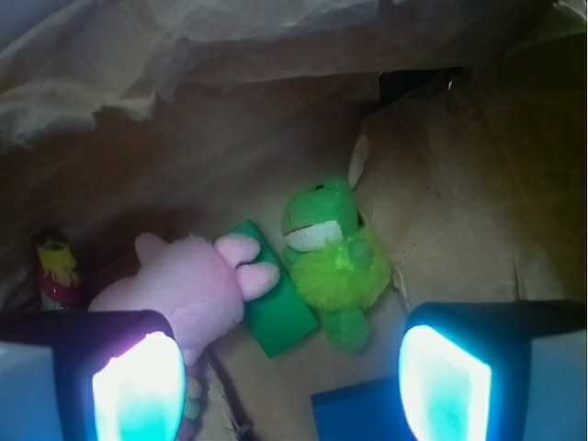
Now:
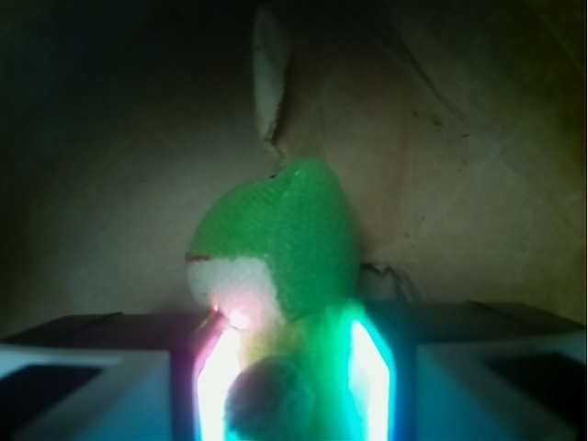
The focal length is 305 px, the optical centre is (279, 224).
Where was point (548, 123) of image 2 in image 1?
[499, 211]
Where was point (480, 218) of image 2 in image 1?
[446, 252]
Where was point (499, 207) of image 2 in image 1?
[459, 249]
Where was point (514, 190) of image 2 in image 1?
[470, 242]
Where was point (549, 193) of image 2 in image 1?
[491, 249]
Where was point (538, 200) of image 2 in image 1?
[483, 251]
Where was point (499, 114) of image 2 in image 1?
[473, 199]
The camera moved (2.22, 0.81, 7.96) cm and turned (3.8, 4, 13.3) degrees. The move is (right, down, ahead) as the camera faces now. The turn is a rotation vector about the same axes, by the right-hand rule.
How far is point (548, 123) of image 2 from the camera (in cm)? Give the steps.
Match in image 1: (499, 211)
Lens distortion: too large to triangulate
Depth ≈ 8.1 cm
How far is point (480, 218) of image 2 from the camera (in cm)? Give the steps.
Match in image 1: (446, 252)
Lens distortion: too large to triangulate
Depth ≈ 8.9 cm
